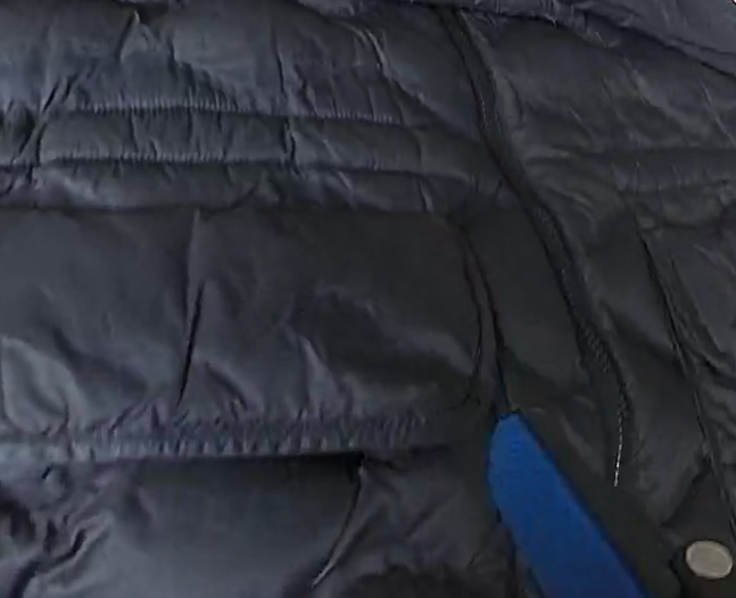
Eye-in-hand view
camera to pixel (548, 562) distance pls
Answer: about 9.7 cm
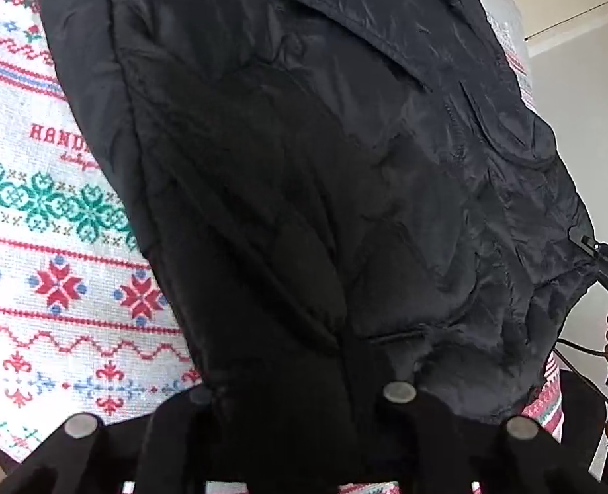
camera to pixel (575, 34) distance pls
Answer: about 187.3 cm
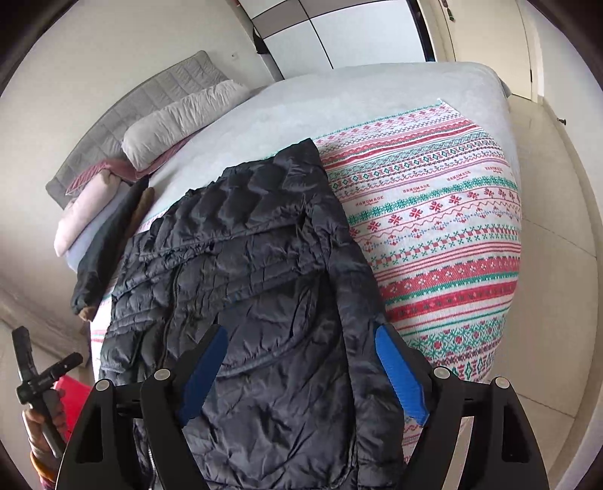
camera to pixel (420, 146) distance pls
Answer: about 34.3 cm
